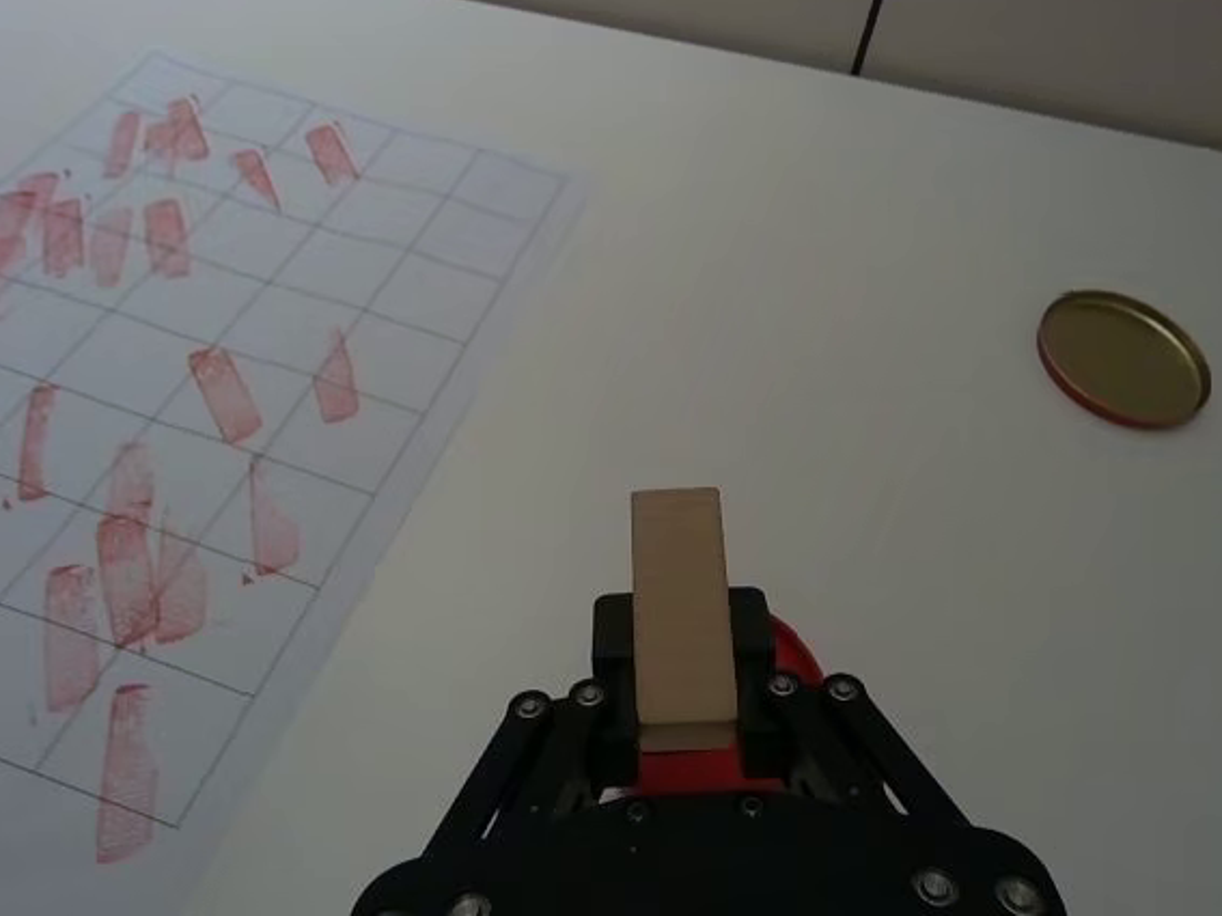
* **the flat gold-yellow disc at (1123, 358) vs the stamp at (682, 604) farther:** the flat gold-yellow disc
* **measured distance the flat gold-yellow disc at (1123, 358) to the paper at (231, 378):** 32.5 cm
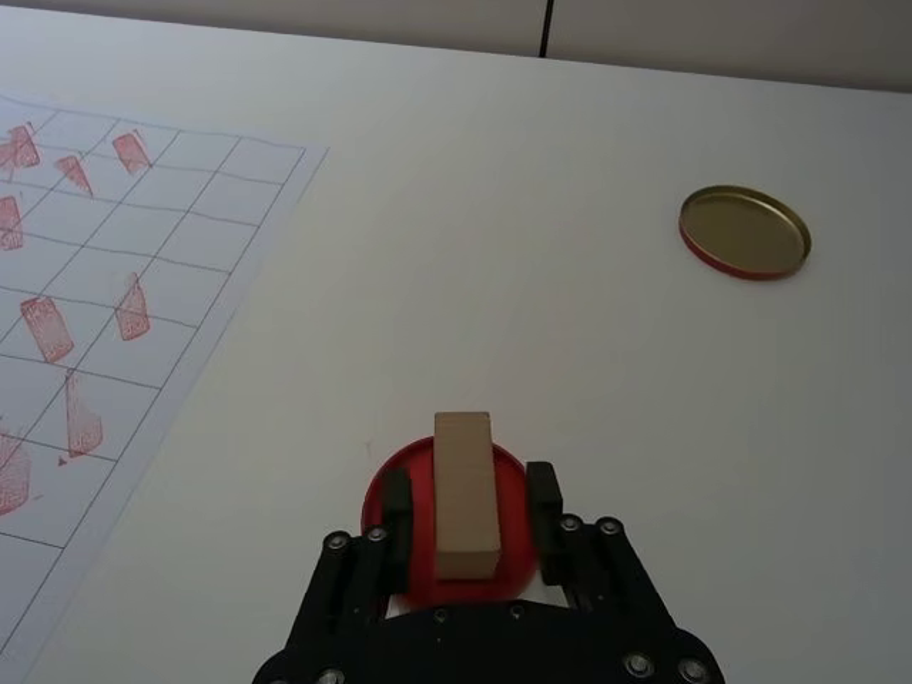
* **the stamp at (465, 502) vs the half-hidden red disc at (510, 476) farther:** the half-hidden red disc
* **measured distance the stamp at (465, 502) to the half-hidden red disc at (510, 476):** 5.1 cm
